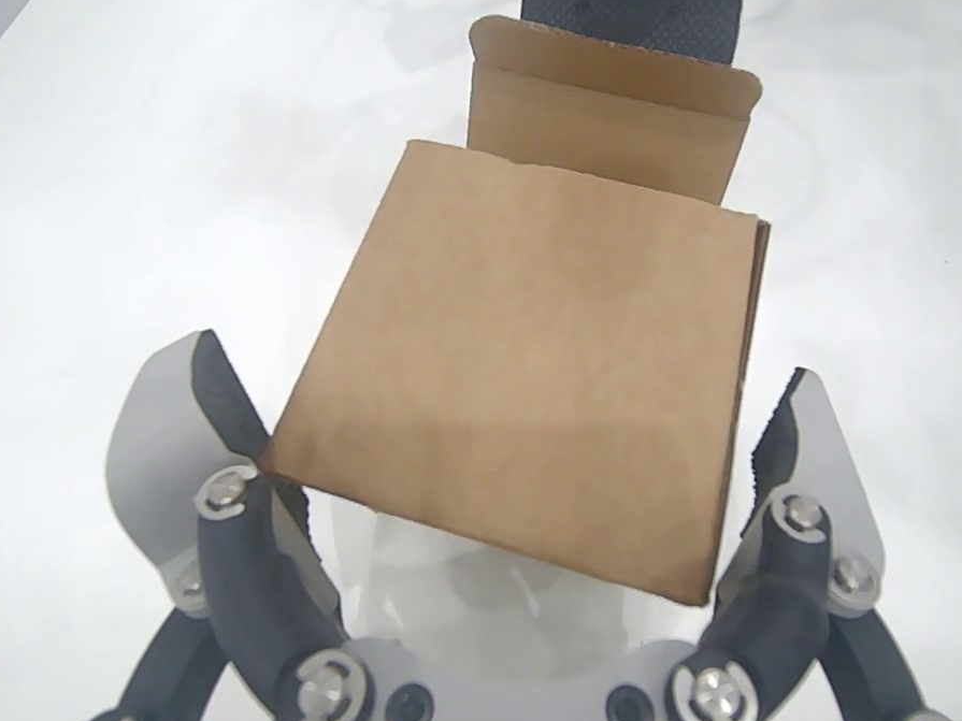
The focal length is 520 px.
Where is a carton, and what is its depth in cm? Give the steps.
Location: (541, 275)
Endpoints: (367, 232), (748, 348)
Size in pixels = √((748 - 367)² + (348 - 232)²) = 398 px
Real size ≈ 8.3 cm
Distance = focal length · real size / size in pixels = 520 · 8.3 / 398 = 10.8 cm
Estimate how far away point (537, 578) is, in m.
0.157
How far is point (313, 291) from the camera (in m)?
0.196
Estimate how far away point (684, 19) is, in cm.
13.3
